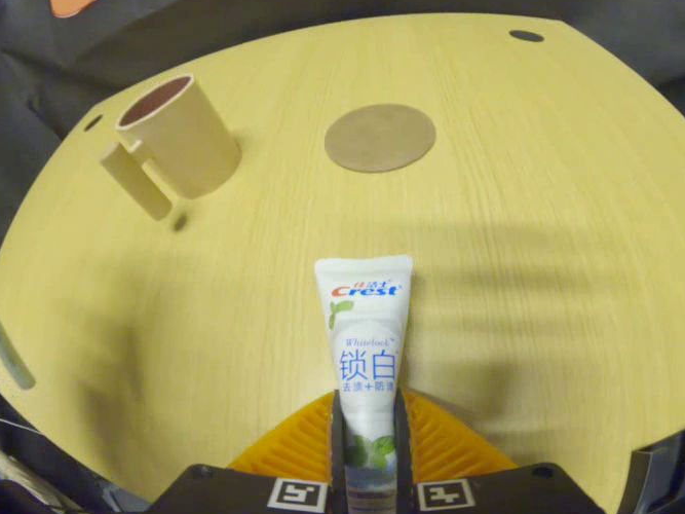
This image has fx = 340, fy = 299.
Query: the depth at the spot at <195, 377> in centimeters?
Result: roughly 18.5 cm
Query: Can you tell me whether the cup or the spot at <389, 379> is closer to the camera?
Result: the spot at <389, 379>
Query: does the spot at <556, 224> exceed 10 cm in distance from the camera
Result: yes
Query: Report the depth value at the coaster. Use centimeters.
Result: roughly 25.0 cm
